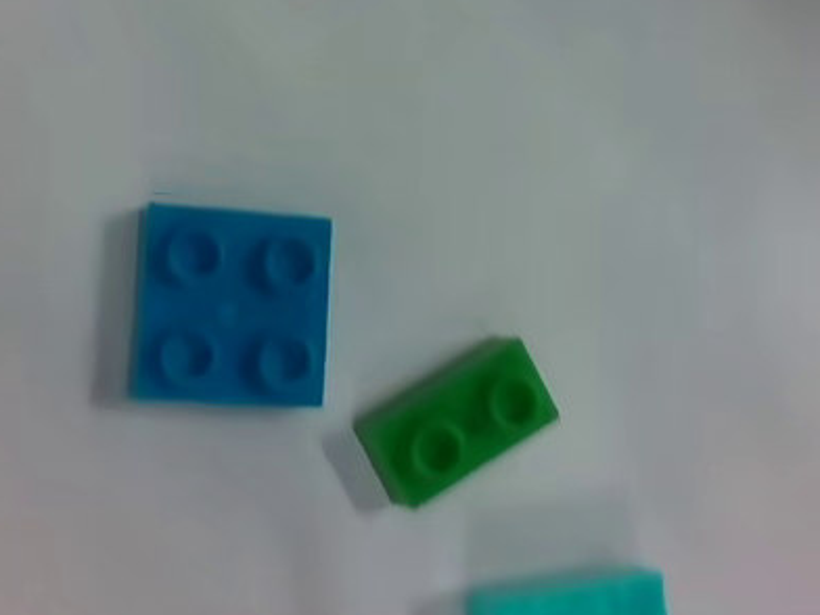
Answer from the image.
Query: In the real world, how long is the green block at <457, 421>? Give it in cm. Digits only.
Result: 3.2
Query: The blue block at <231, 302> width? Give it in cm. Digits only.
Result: 3.2
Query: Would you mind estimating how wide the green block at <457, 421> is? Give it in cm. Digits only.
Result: 1.7
